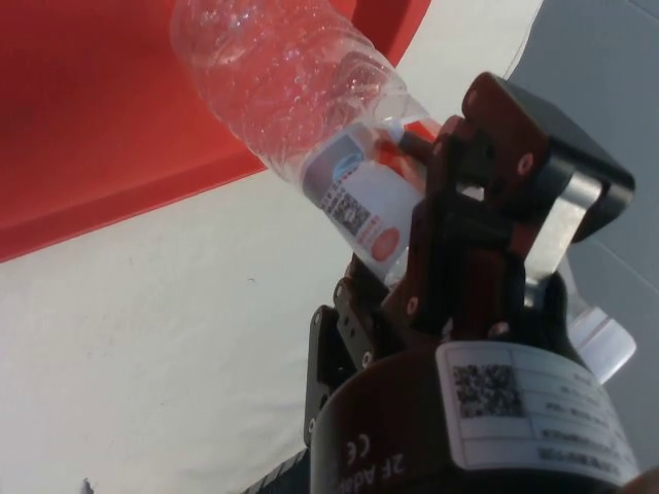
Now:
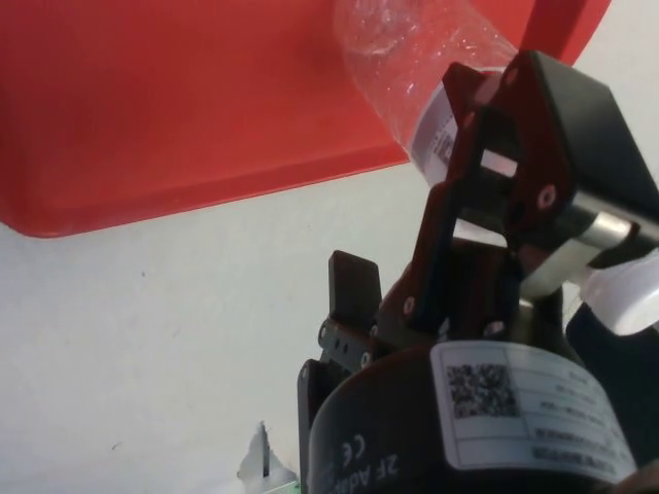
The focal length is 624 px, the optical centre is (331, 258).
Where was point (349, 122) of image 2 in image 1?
[174, 139]
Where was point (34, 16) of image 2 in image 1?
out of view
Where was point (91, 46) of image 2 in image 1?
out of view
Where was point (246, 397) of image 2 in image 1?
[66, 464]
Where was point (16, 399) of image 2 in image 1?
out of view
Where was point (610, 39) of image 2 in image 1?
[421, 34]
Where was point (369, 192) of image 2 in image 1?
[198, 213]
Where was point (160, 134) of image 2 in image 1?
out of view
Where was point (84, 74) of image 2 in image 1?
out of view
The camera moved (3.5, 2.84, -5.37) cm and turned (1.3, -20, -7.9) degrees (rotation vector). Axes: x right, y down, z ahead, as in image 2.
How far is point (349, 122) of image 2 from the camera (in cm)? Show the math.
Match in image 1: (174, 139)
Lens distortion: small
Without the rotation = (174, 139) rotated by (-1.3, 20, 7.9) degrees = (411, 151)
Disparity in x = 411 − 349 = 62 px
Pixels from centre = 411 − 331 = 80 px
Depth = (focal length × move right − pixels from centre × move ahead) / disparity = (624 × 3.5 − 80 × (-5.37)) / 62 = (2184 − (-429.6)) / 62 = 2613.6 / 62 = 42.2 cm
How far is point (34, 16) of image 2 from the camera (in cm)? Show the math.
Match in image 1: out of view, so can't triangulate
Estimated depth ≈ 28.9 cm
